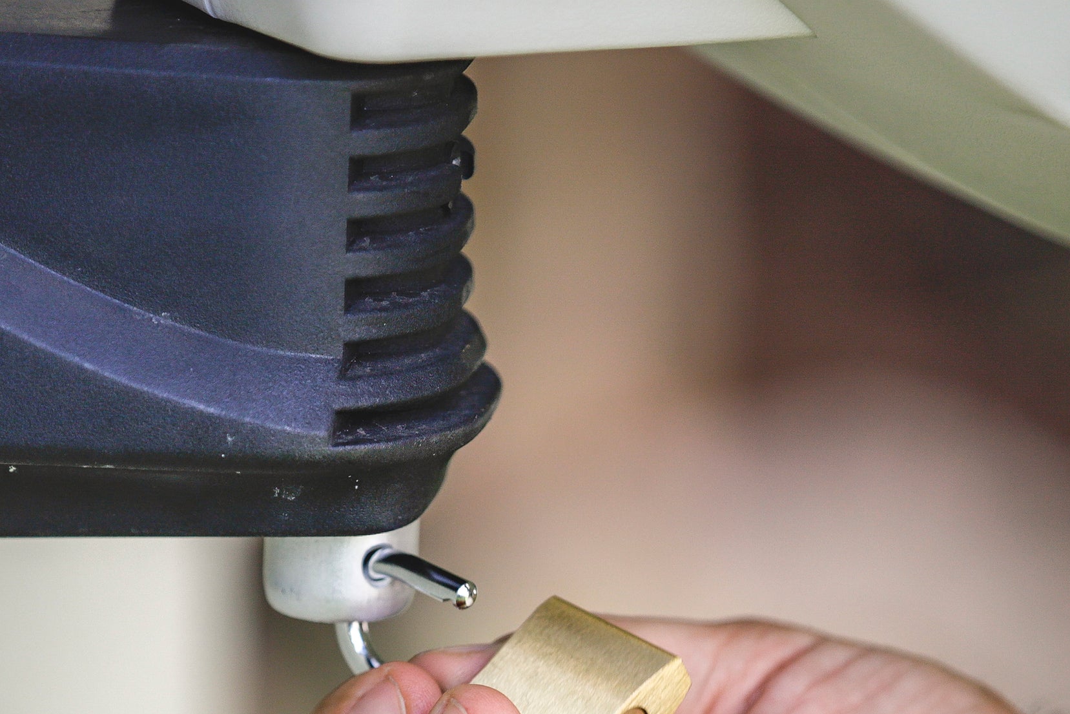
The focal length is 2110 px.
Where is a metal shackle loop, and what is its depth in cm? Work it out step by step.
Position in the image: (409, 576)
Edges: (341, 648), (442, 567)
Size in pixels = √((442 − 341)² + (648 − 567)²) = 129 px
Physical size ≈ 1.9 cm
Distance from the camera = focal length × physical size / size in pixels = 2110 × 1.9 / 129 = 31.1 cm
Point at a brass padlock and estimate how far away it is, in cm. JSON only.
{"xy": [586, 684], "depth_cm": 33.8}
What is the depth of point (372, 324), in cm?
27.8
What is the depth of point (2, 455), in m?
0.273
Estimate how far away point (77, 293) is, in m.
0.272
